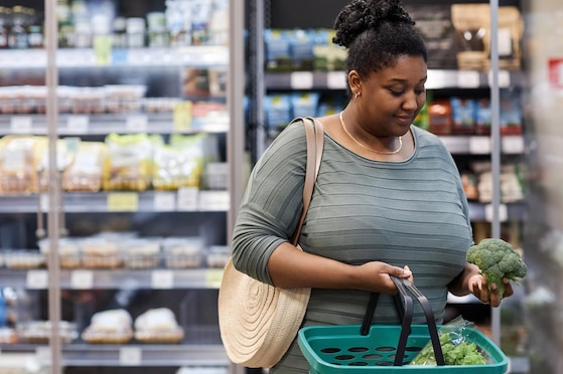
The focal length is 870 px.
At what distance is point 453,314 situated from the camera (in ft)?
13.1

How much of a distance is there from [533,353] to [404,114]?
268cm

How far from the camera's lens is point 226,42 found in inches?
151

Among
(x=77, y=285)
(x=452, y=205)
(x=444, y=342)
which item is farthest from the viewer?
(x=77, y=285)

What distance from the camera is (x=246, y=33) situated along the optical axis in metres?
3.80

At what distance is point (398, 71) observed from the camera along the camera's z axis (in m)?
1.80

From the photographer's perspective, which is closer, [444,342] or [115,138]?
[444,342]

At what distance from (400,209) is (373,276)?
239 mm

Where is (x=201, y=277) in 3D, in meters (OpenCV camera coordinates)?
(-0.34, 0.39, 3.78)

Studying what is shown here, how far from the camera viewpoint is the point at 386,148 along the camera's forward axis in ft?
6.36

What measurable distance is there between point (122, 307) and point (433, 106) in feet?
5.67

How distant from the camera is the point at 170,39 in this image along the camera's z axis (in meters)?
3.90

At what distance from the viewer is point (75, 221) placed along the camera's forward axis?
410 cm

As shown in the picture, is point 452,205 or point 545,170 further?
point 545,170

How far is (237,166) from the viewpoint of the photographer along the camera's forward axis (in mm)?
3639

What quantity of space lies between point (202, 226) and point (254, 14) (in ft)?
3.36

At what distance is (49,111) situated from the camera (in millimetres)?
3670

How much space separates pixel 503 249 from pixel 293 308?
1.58 ft

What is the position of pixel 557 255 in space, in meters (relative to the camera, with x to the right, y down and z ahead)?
(1.27, 0.32, 4.01)

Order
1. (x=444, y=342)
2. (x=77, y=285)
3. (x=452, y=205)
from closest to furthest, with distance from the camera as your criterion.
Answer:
(x=444, y=342) < (x=452, y=205) < (x=77, y=285)

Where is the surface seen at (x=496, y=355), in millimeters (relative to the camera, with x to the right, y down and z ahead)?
(375, 295, 1522)

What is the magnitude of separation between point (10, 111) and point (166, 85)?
2.32 feet

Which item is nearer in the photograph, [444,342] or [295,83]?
[444,342]
